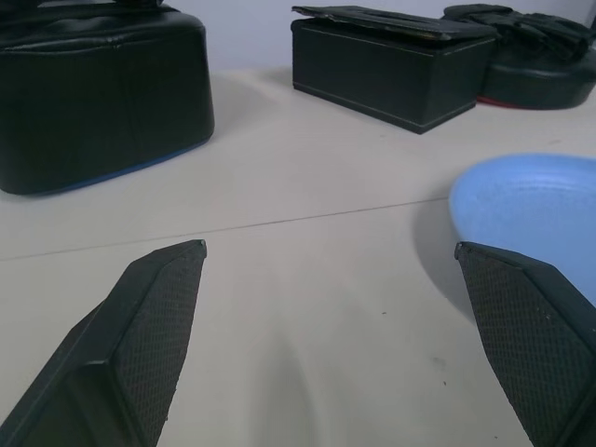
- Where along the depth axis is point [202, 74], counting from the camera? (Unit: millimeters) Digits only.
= 319
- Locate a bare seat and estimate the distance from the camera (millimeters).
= no bare seat in this image
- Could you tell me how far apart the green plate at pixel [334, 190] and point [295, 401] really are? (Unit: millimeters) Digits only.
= green plate not found
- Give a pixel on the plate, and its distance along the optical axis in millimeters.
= [531, 206], 257 millimeters
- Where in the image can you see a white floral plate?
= not in frame
